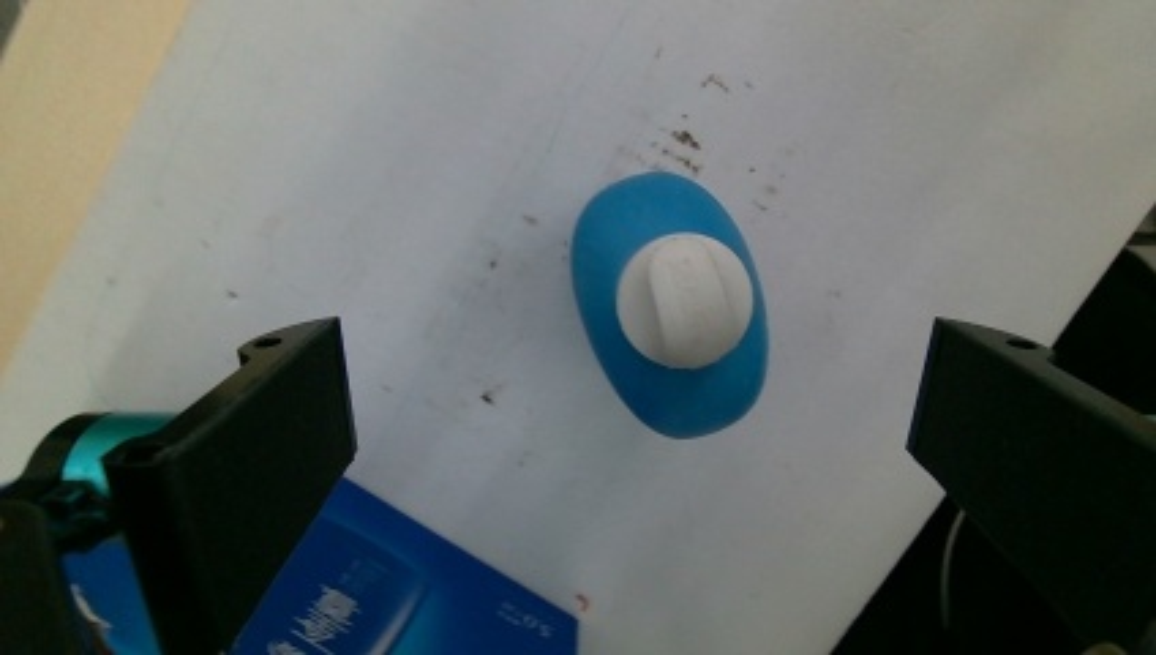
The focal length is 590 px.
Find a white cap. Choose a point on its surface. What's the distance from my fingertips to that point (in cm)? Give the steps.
Where the fingertips would meet: at (631, 361), depth ≈ 11.2 cm
White cap: at (685, 285), depth ≈ 13.1 cm
Ahead = object depth - fingertip depth = 13.1 - 11.2 = 1.9 cm
Right of the fingertips ≈ 1.4 cm
Down from the fingertips ≈ -1.6 cm
Total distance = √(ahead² + right² + down²) = √(1.9² + 1.4² + (-1.6)²) = 2.9 cm
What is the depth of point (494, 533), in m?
0.344
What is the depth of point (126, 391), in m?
0.335
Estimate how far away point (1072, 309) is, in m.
0.329
